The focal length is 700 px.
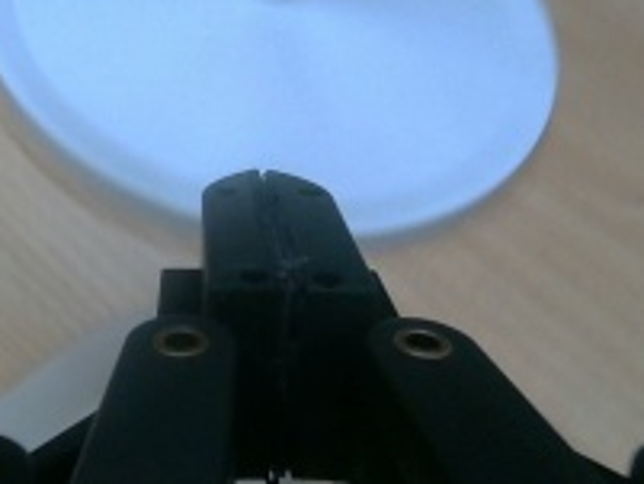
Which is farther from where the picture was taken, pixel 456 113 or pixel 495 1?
pixel 495 1

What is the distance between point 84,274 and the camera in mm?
184

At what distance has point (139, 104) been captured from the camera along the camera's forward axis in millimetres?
206

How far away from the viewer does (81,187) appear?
7.71 inches

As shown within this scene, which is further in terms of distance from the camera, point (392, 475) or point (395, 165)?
point (395, 165)

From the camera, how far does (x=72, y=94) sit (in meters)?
0.200

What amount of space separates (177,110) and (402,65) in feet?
0.271

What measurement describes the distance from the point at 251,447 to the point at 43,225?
0.127 metres

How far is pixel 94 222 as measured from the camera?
19.2cm

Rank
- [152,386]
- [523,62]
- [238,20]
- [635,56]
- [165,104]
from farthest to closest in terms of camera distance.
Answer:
[635,56], [523,62], [238,20], [165,104], [152,386]

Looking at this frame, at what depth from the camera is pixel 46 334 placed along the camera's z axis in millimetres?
172

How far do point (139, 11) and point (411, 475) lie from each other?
0.200 meters

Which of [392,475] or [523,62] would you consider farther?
[523,62]

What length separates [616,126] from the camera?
0.272 metres

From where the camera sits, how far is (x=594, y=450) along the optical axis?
20.4cm

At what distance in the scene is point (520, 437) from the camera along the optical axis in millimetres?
64

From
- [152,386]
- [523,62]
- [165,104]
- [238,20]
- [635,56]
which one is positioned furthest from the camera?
[635,56]

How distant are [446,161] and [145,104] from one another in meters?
0.096

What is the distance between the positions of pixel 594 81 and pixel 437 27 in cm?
6.6

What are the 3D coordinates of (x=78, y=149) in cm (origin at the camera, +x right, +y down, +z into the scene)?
(-7.0, -2.6, 19.0)

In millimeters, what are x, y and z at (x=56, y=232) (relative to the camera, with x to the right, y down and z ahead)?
(-75, -3, 187)

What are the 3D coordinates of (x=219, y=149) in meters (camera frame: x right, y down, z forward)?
(-0.031, -0.028, 0.207)

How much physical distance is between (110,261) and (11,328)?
1.28 inches
